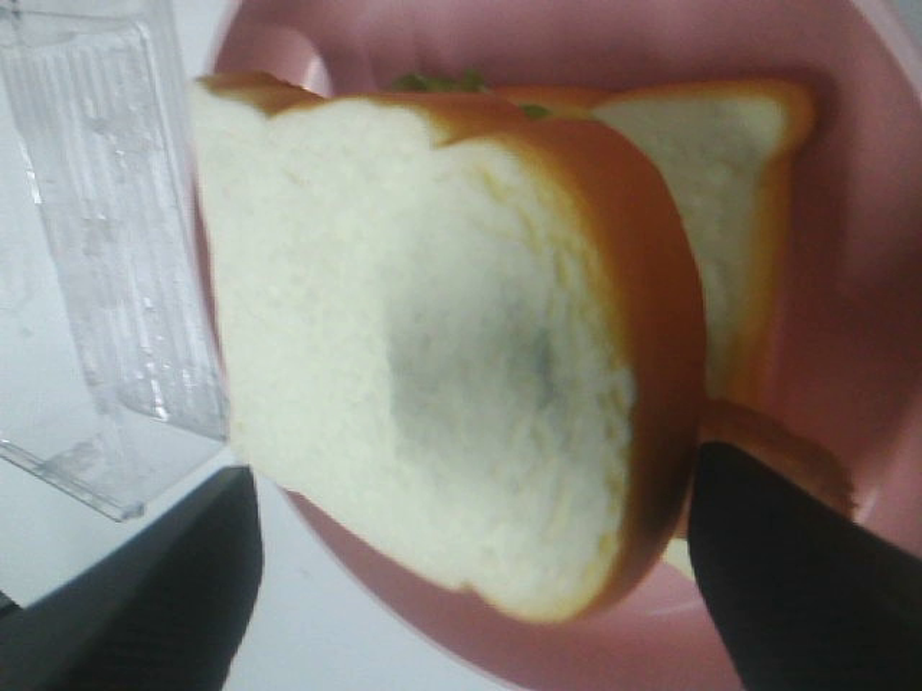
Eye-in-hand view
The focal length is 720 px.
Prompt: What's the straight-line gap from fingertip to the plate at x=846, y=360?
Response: 83 millimetres.

